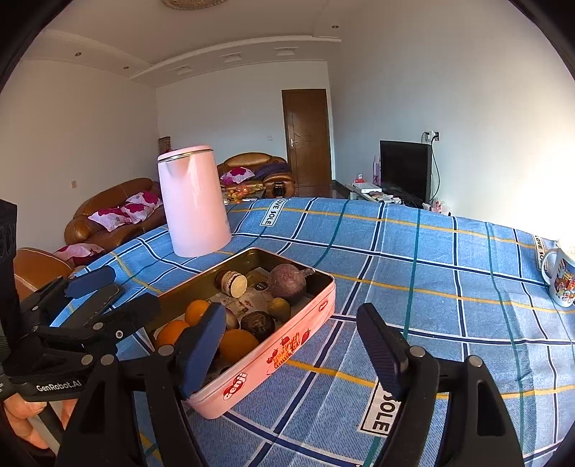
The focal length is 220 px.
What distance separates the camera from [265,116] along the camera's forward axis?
3.706 m

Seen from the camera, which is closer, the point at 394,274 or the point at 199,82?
the point at 394,274

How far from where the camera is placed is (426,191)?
1335mm

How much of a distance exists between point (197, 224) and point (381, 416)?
16.39 inches

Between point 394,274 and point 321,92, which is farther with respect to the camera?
point 321,92

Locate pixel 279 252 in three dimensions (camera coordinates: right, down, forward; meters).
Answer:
(-0.021, 0.009, 0.405)

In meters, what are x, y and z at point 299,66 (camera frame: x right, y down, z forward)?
(0.182, -3.583, 3.272)

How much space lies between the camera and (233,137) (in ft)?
12.475

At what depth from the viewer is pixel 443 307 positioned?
0.759 feet

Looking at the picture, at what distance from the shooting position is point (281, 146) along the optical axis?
13.184 ft

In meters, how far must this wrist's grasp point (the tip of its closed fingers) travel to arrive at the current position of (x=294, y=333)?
0.082

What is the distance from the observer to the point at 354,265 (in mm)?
345

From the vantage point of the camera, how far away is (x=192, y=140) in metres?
3.715

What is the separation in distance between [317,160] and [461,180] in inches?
136.84

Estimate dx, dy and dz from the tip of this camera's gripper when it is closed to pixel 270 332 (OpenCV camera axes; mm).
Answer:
(-22, 52, 91)

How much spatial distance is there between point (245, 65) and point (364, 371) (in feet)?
15.855

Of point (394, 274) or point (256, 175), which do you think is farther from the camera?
point (256, 175)

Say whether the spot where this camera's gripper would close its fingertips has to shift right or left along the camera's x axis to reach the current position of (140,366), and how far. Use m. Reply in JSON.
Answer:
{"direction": "left", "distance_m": 0.062}

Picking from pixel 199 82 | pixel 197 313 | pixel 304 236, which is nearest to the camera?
pixel 197 313

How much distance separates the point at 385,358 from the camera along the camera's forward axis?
77 millimetres

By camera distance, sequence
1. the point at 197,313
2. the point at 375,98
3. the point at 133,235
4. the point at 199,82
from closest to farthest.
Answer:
the point at 197,313 → the point at 133,235 → the point at 375,98 → the point at 199,82

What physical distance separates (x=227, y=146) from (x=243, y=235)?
159.78 inches

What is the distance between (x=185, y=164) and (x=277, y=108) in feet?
13.738

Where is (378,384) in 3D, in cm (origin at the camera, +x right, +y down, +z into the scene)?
(8.0, 12.4, 16.1)

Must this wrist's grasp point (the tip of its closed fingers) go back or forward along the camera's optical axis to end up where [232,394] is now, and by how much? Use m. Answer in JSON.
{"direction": "forward", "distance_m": 0.022}

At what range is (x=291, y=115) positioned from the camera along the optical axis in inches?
149.36

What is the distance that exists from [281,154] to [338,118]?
1.330m
